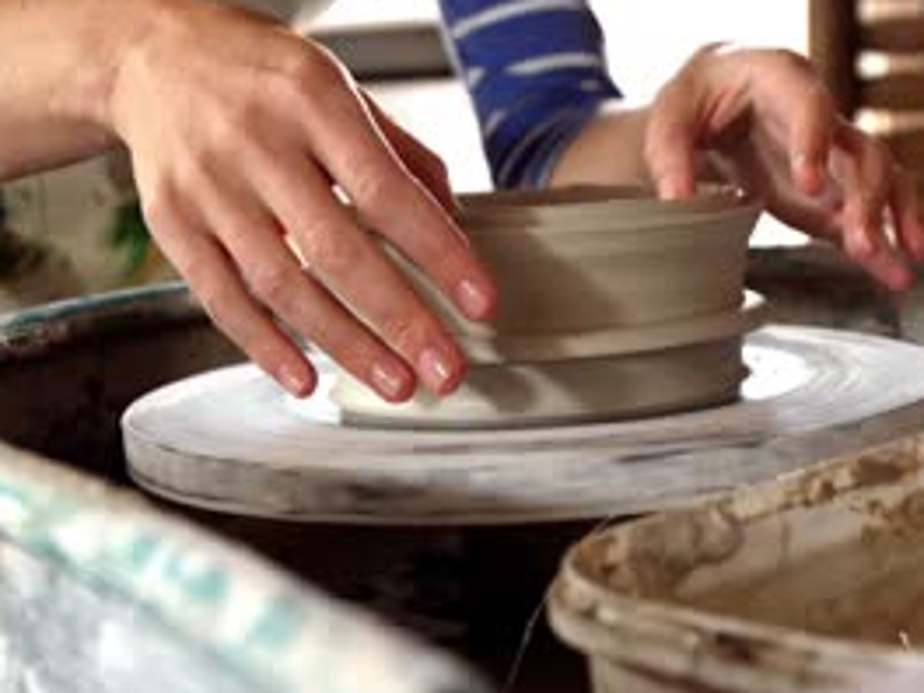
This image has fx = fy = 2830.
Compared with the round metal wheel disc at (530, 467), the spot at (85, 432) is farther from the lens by ten inches.
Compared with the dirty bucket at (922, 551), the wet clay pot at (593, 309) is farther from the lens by six inches.
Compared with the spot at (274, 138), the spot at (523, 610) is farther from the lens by six inches.
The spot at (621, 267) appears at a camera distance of forty-one inches.
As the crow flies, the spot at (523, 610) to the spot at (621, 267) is six inches.
